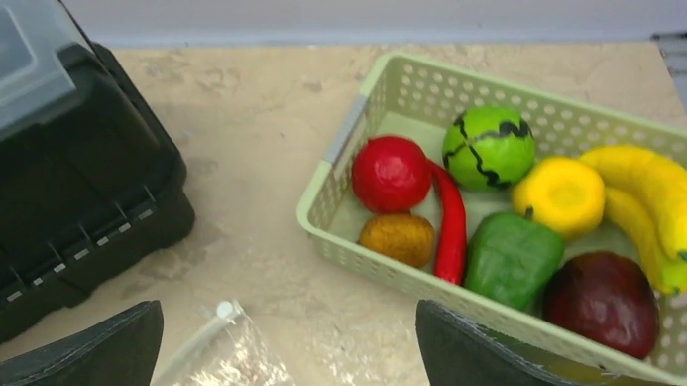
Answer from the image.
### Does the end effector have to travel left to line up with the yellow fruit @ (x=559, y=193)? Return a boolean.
false

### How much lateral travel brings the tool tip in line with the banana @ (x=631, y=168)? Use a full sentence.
Taken left-right from the claw, the banana @ (x=631, y=168) is located 28.0 centimeters to the right.

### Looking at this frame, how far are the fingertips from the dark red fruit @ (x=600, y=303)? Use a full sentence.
The straight-line distance between the gripper tips and the dark red fruit @ (x=600, y=303) is 28.1 centimeters.

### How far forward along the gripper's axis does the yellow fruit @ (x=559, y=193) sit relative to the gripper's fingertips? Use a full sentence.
Looking down the gripper's axis, the fingertips are behind the yellow fruit @ (x=559, y=193) by 18.6 centimeters.

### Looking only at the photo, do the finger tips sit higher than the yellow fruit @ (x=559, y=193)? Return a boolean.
False.

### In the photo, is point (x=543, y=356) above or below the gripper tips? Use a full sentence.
Point (x=543, y=356) appears below the gripper tips in the photo.

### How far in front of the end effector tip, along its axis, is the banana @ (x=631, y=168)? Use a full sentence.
Depth-wise, along the approach, the banana @ (x=631, y=168) lies in front of the fingers by 18.8 centimeters.

